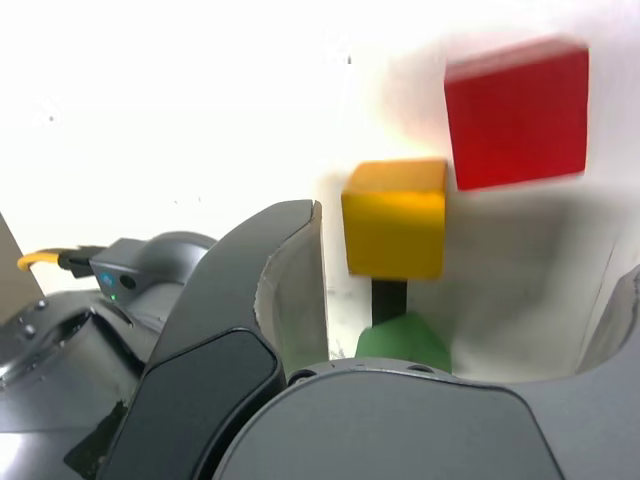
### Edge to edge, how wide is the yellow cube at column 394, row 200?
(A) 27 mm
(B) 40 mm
(B) 40 mm

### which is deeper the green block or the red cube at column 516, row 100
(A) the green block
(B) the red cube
(A) the green block

